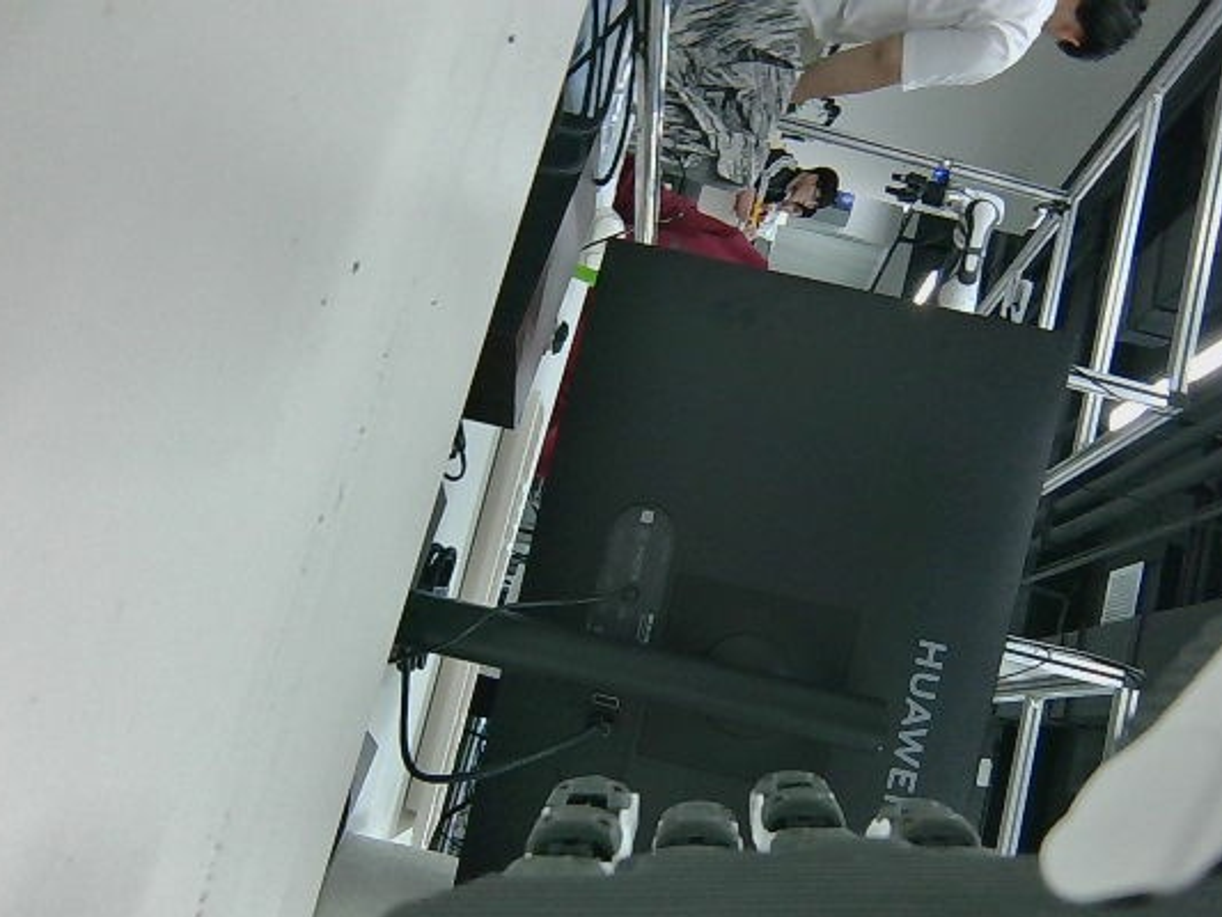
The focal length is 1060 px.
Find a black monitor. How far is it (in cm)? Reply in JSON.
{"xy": [801, 464], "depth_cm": 68.1}
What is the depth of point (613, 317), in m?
0.71
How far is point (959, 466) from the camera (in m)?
0.68
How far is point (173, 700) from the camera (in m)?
0.32
